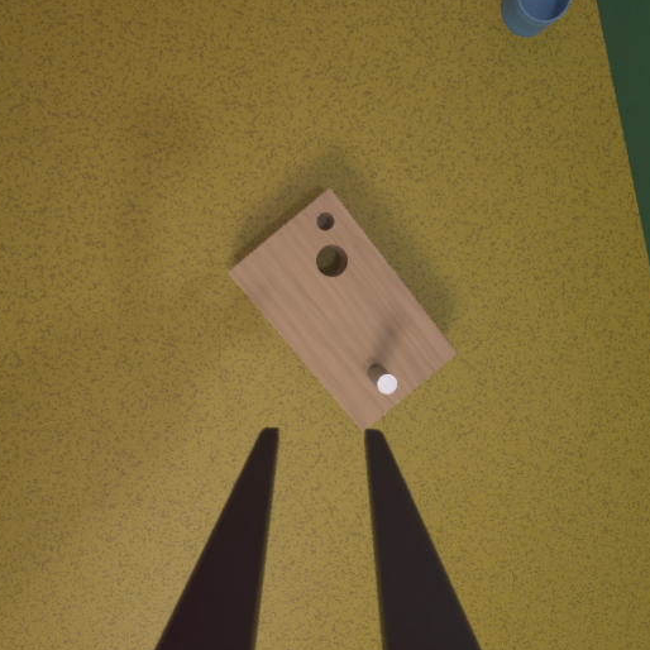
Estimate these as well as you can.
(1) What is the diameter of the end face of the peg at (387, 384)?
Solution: 0.011 m
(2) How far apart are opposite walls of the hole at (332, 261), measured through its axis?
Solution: 0.018 m
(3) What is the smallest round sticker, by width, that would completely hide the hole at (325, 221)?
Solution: 0.010 m
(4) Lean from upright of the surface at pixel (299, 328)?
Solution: 90°
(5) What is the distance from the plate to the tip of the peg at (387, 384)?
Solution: 0.025 m
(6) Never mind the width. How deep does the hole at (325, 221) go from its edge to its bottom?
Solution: 0.015 m
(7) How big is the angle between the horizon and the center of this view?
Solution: 79°
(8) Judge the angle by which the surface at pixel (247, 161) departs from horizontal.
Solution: 0°
